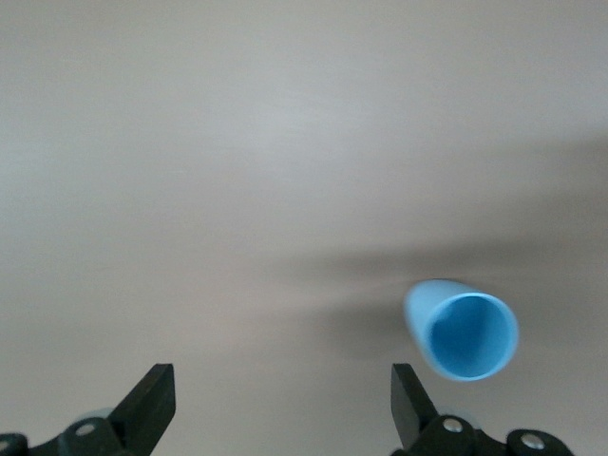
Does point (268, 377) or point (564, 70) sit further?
point (268, 377)

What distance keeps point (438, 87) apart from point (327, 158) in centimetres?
13.3

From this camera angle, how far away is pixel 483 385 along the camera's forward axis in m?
0.421

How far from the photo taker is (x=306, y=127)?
0.393 m

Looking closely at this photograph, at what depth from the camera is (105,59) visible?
40.3 cm

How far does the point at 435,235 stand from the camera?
398mm

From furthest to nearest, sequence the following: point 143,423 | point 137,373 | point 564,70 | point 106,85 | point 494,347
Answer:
1. point 137,373
2. point 106,85
3. point 564,70
4. point 494,347
5. point 143,423

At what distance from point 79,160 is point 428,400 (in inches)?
17.92

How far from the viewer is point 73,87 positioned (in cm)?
41.3

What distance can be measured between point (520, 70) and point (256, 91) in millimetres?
268

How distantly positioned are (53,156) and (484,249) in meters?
0.503

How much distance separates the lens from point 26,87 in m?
0.418

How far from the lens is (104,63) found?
404 mm

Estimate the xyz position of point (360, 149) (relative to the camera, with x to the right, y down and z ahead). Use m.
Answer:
(0.057, -0.088, 0.392)

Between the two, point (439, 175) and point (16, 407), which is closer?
point (439, 175)

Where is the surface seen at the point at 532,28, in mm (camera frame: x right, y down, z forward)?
(219, -199, 355)

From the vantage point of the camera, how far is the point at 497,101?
369 millimetres
